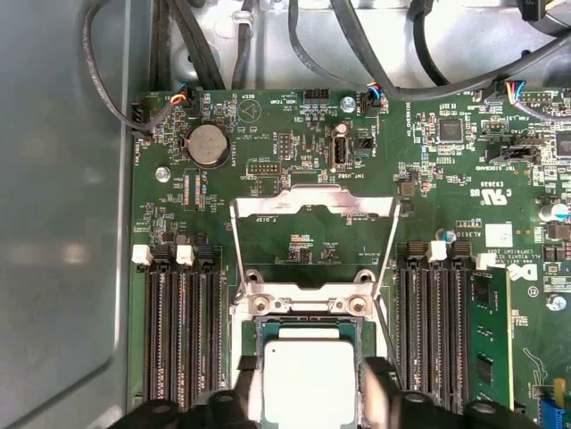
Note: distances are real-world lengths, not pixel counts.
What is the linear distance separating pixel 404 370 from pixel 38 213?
0.168m

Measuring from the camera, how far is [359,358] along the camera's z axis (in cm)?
16.7

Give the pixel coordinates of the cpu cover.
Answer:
(312,201)

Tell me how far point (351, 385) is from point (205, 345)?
72mm

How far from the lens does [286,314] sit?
0.563 ft

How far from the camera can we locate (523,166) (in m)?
0.176

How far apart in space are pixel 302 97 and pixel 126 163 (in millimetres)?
96

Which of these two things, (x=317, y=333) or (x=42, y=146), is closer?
(x=42, y=146)

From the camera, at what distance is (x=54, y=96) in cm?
12.8

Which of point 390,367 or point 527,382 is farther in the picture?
point 527,382

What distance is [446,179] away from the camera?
17.7cm

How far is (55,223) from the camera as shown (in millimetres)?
129

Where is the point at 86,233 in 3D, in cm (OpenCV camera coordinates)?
(-8.4, 0.6, 14.8)

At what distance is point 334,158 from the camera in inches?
6.49

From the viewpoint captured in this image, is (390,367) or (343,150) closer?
(390,367)

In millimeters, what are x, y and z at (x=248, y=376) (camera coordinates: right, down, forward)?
(-13, 56, 124)

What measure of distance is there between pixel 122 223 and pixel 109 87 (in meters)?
0.065

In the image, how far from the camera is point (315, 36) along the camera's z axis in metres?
0.198
